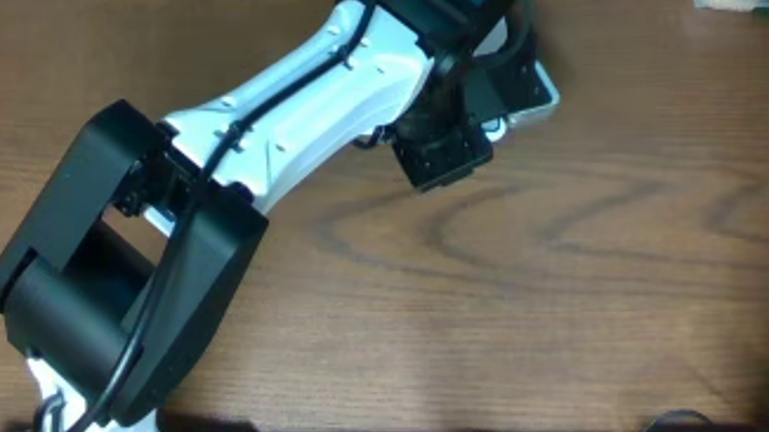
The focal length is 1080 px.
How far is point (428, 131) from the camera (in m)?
0.751
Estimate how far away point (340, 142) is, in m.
0.581
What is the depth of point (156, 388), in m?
0.490
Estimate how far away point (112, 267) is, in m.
0.492
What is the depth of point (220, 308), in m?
0.494
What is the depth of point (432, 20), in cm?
62.6
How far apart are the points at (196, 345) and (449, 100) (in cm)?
29.2
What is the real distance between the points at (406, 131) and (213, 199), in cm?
30.5
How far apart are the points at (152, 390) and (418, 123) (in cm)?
30.6
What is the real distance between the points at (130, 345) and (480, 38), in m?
0.340
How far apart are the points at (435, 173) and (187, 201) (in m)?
0.315
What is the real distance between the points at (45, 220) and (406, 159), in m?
0.353
